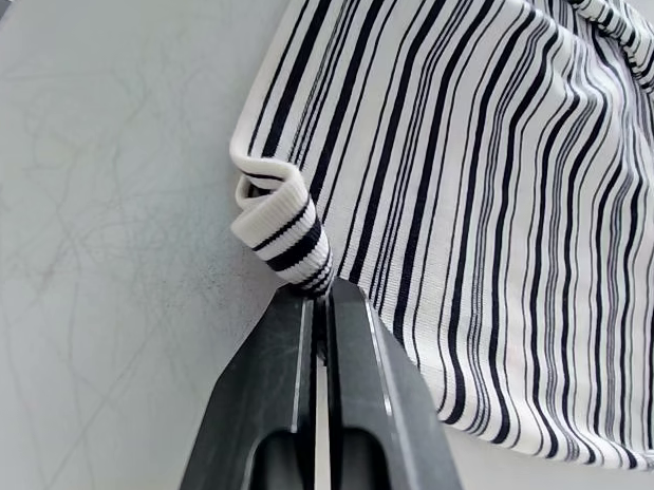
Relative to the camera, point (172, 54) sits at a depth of 4.1 in.
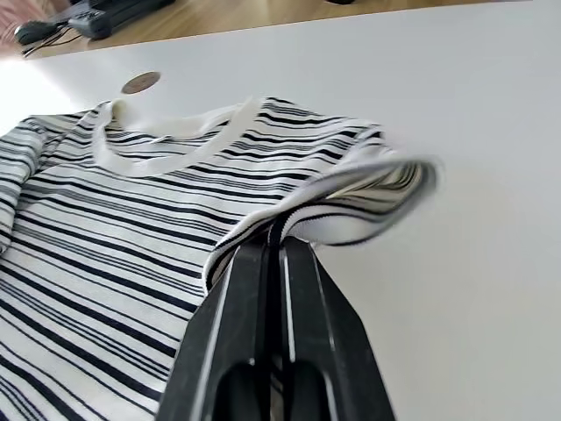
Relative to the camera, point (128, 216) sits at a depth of 7.2 in.
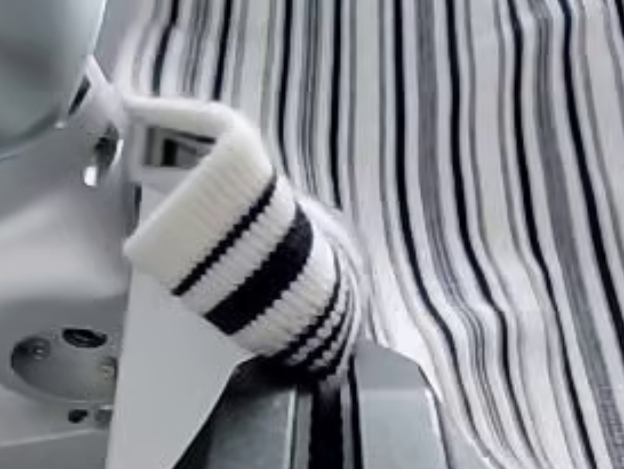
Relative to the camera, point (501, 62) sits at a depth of 10.3 in.
